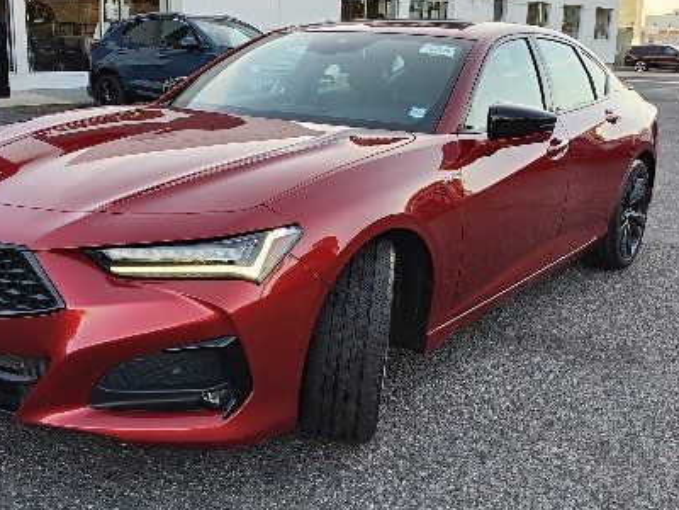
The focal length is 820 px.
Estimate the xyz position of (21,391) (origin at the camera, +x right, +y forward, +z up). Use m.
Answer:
(-0.87, 2.21, -0.38)

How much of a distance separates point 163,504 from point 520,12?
31230mm

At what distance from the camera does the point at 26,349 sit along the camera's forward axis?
215cm

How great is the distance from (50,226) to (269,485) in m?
1.01

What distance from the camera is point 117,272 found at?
215 cm

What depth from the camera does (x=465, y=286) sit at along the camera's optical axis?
3152 mm

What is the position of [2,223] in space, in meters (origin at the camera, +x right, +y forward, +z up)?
(-0.95, 2.24, 0.09)

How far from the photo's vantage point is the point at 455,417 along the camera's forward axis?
3.02 metres

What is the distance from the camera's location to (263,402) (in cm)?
232

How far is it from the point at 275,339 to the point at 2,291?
76cm

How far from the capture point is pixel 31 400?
2183 millimetres

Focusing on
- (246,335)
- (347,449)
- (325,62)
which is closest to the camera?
(246,335)

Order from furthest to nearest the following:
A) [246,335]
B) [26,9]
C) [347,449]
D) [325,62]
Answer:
[26,9] → [325,62] → [347,449] → [246,335]

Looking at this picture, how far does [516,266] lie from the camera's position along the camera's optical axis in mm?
3550

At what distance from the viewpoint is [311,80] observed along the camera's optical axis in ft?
11.6

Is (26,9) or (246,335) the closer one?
(246,335)

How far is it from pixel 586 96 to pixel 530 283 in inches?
47.5

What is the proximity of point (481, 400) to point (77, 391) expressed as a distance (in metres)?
1.59

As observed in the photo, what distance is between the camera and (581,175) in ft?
13.3

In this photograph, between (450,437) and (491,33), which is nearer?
(450,437)

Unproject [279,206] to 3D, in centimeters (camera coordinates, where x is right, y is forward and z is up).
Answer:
(-17, 232, 14)

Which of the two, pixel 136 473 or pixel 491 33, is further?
pixel 491 33

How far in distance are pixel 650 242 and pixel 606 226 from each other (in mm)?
1287
